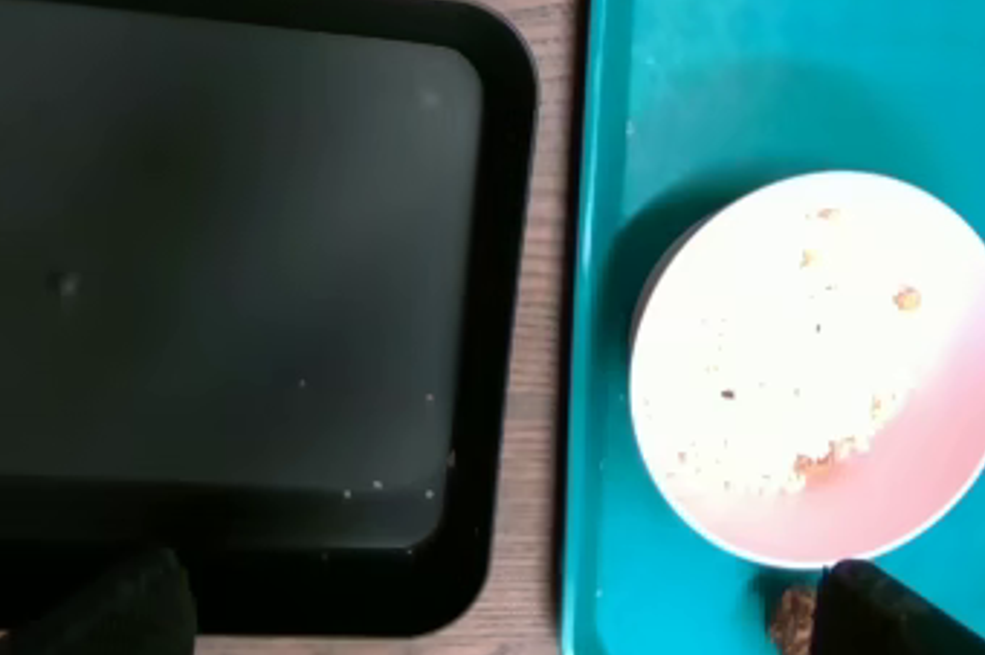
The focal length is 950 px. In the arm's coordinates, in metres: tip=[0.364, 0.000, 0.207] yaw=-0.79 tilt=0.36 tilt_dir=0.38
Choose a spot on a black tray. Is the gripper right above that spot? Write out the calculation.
Black tray: at (62, 215)
Where the gripper would land: (408, 289)
Gap right in the picture: about -0.103 m
Gap up in the picture: about 0.024 m
Picture right, in the arm's axes = (cos(yaw), sin(yaw)) = (cos(-0.79), sin(-0.79)) = (0.704, -0.710)
Picture up, in the arm's axes = (-sin(yaw), cos(yaw)) = (0.710, 0.704)
Move = gap right * picture right + gap up * picture up = -0.103 * (0.704, -0.710) + 0.024 * (0.710, 0.704) = (-0.055, 0.090) m
New position = tip + move = (0.364, 0.000) + (-0.055, 0.090) = (0.309, 0.090) m
Distance to move = sqrt((-0.055)^2 + 0.090^2) = 0.105 m
Lined up (within 0.02 m)? 0.105 >= 0.02, so no
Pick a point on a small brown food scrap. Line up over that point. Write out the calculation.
Small brown food scrap: at (789, 621)
Where the gripper would land: (408, 289)
Gap right in the picture: about 0.129 m
Gap up in the picture: about -0.114 m
Picture right, in the arm's axes = (cos(yaw), sin(yaw)) = (cos(-0.79), sin(-0.79)) = (0.704, -0.710)
Picture up, in the arm's axes = (-sin(yaw), cos(yaw)) = (0.710, 0.704)
Move = gap right * picture right + gap up * picture up = 0.129 * (0.704, -0.710) + (-0.114) * (0.710, 0.704) = (0.010, -0.172) m
New position = tip + move = (0.364, 0.000) + (0.010, -0.172) = (0.374, -0.172) m
Distance to move = sqrt(0.010^2 + (-0.172)^2) = 0.172 m
Already lined up (within 0.02 m)? 0.172 >= 0.02, so no
